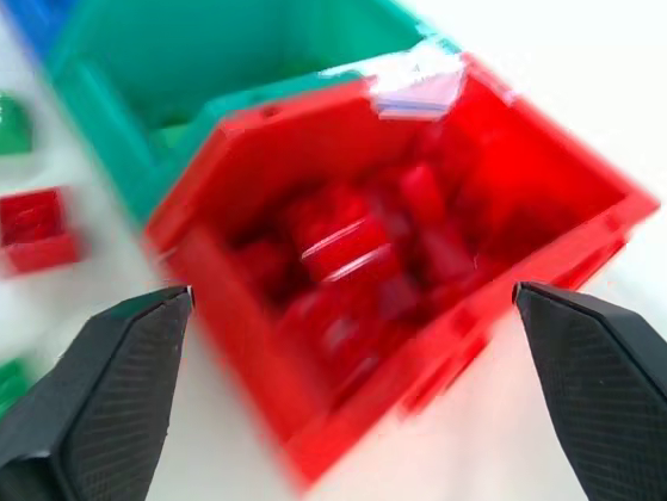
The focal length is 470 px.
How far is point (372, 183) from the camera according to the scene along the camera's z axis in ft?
0.78

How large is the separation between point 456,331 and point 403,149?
0.13m

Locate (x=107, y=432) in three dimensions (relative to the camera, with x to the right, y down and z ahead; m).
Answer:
(-0.030, 0.024, 0.062)

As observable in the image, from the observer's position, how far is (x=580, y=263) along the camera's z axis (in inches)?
6.93

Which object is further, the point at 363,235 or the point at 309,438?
the point at 363,235

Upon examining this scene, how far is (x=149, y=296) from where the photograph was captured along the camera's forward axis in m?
0.09

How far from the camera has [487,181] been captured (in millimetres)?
245

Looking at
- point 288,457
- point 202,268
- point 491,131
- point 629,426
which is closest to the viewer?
point 629,426

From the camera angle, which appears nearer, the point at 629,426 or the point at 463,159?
the point at 629,426

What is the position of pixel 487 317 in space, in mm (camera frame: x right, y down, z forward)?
(49, 22, 150)

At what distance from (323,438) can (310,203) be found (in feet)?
0.35

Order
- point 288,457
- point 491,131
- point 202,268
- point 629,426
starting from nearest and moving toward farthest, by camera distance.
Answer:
point 629,426
point 288,457
point 202,268
point 491,131

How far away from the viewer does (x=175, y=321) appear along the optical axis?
0.09m

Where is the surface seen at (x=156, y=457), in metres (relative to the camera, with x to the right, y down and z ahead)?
(-0.030, 0.035, 0.079)

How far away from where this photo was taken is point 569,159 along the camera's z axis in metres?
0.21

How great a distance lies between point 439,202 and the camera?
0.754ft

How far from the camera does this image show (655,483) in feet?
0.20

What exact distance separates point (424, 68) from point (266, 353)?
154 mm

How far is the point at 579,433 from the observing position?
0.254ft

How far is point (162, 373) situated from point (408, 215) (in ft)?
0.53

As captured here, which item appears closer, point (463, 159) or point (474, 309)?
point (474, 309)

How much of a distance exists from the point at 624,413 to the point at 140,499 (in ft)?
0.24
